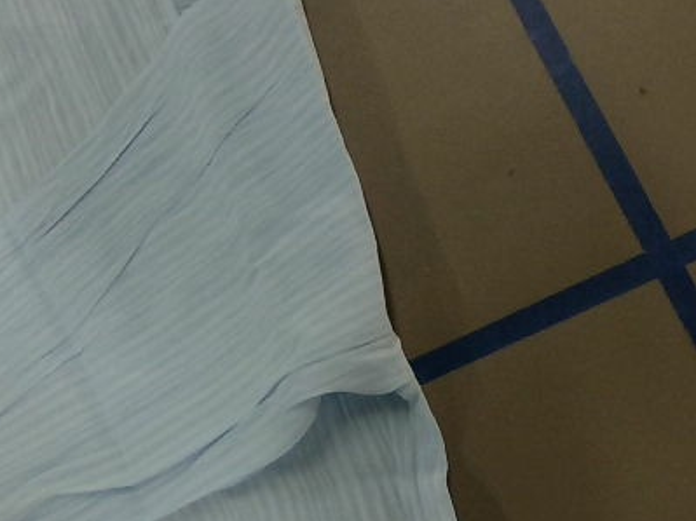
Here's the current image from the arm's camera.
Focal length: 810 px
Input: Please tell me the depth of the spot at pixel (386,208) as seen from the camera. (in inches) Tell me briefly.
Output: I'd say 12.2 inches.
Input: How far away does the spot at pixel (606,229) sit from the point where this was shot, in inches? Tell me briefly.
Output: I'd say 11.5 inches.
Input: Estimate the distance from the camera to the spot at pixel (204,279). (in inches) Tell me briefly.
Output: 12.6 inches from the camera.
